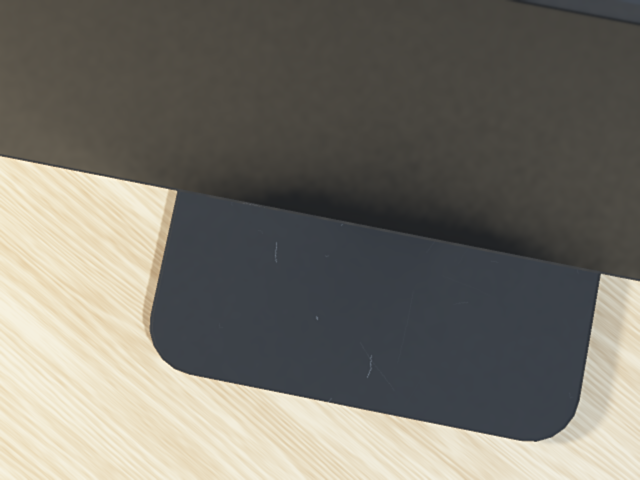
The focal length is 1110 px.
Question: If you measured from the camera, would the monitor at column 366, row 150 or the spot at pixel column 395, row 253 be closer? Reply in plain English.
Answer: It looks like the monitor at column 366, row 150 is nearer.

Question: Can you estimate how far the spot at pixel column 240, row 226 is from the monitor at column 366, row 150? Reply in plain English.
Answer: It's about 23.8 cm.

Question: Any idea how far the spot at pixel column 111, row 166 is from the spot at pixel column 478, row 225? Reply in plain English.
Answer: Estimated: 15.5 cm.

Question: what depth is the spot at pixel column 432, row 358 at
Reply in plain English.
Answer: Looks like 55.5 cm.

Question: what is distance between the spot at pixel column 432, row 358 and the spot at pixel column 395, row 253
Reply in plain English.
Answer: Approximately 5.6 cm.

